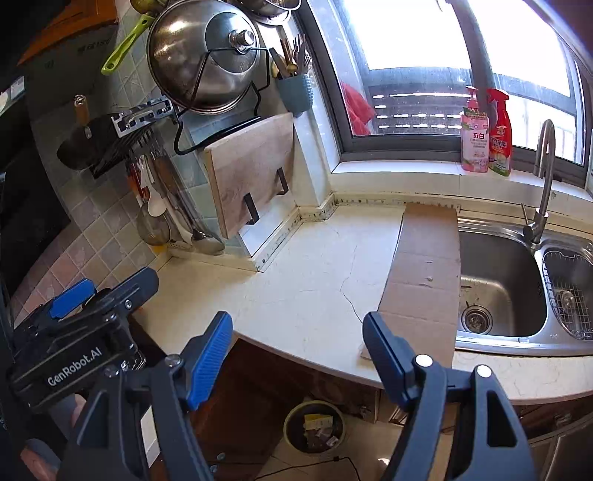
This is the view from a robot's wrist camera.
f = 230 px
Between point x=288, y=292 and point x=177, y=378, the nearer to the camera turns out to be point x=177, y=378.
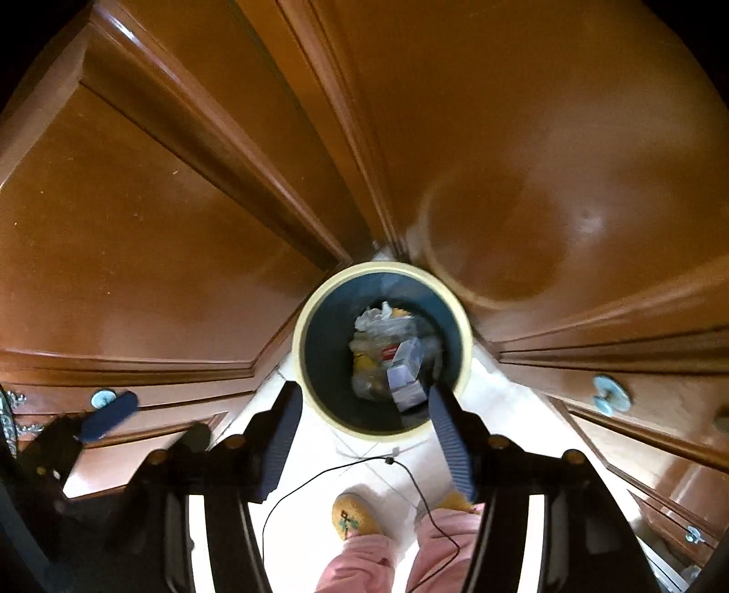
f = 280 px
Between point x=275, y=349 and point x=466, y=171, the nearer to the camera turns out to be point x=466, y=171.
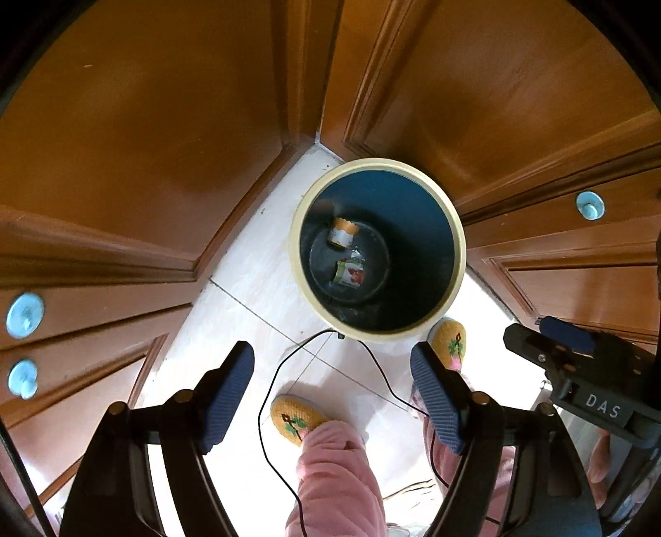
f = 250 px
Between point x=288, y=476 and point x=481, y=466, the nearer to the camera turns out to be point x=481, y=466.
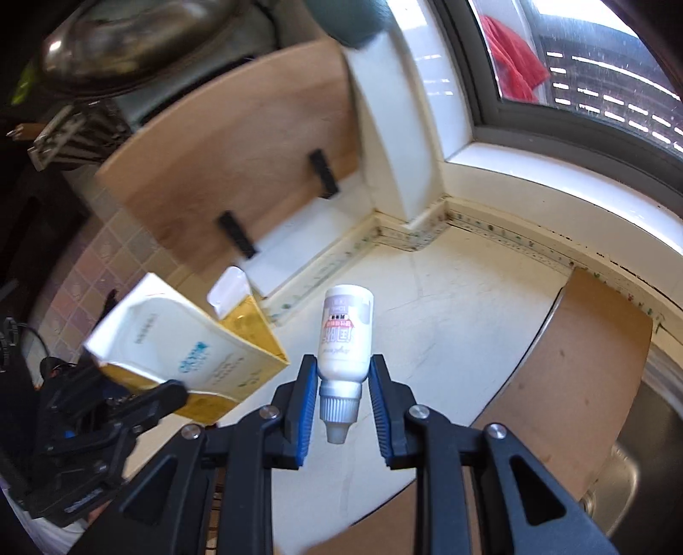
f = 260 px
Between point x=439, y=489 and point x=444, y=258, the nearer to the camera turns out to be point x=439, y=489.
